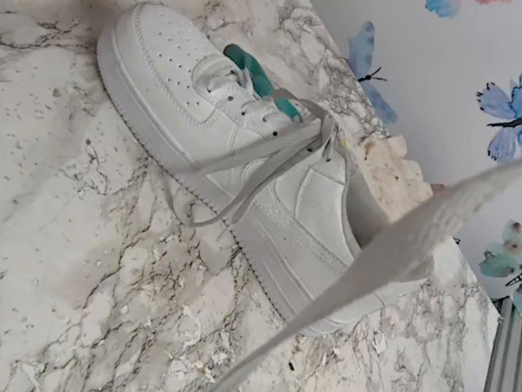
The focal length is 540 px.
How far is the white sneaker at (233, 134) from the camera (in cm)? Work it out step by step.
True size ≈ 22.6 cm
Edge pixels: (124, 14), (349, 263)
Size in the image = √((349 - 124)² + (263 - 14)²) = 336 px
Depth = focal length · true size / size in the image = 540 · 22.6 / 336 = 36.3 cm
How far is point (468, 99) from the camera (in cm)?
76.7
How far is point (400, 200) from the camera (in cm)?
67.8
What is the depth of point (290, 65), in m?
0.62
